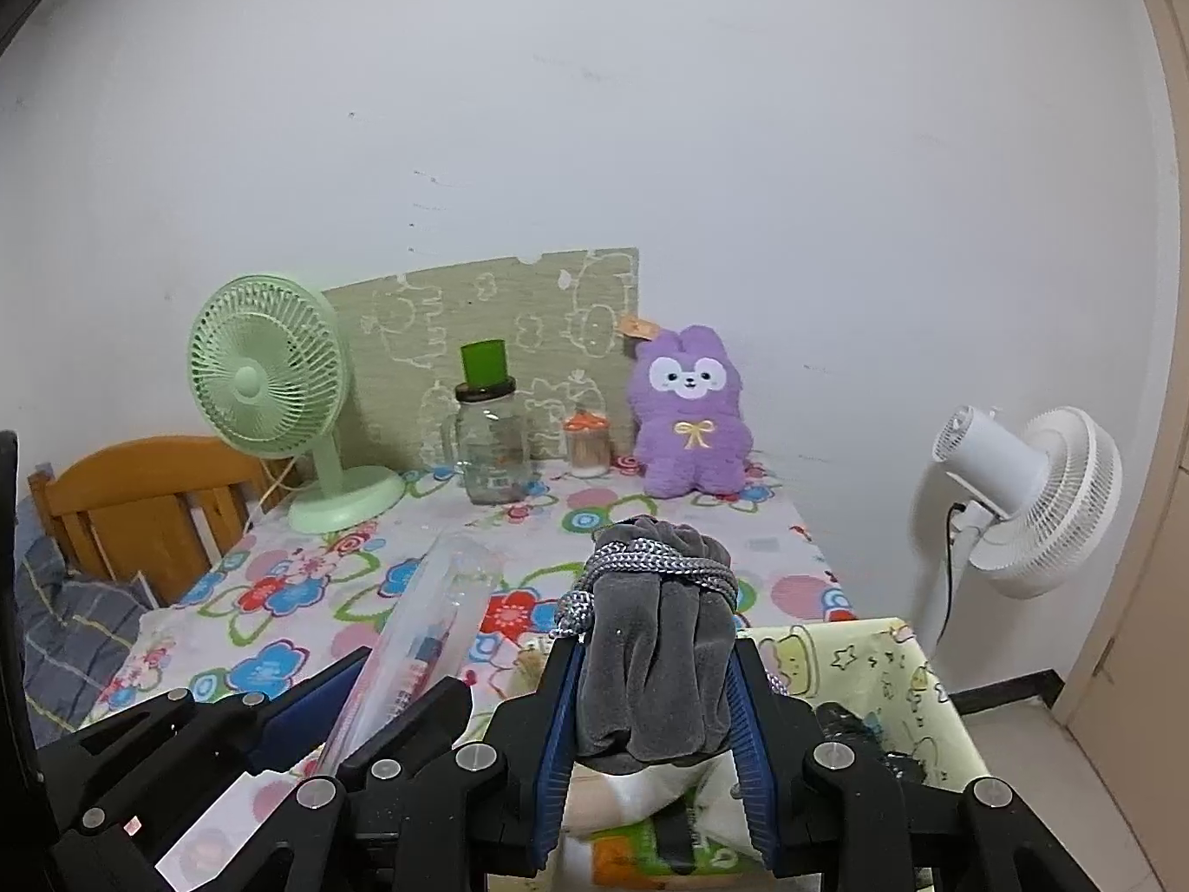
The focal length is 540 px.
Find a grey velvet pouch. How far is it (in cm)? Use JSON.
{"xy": [656, 646], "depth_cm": 10.7}
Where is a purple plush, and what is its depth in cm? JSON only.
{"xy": [691, 420], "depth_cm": 59.6}
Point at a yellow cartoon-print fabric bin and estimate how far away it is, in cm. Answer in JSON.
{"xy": [881, 664], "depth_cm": 25.6}
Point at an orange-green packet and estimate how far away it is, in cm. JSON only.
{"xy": [656, 859], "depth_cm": 20.8}
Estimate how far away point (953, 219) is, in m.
0.596
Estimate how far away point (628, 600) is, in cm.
11.2
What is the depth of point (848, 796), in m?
0.067
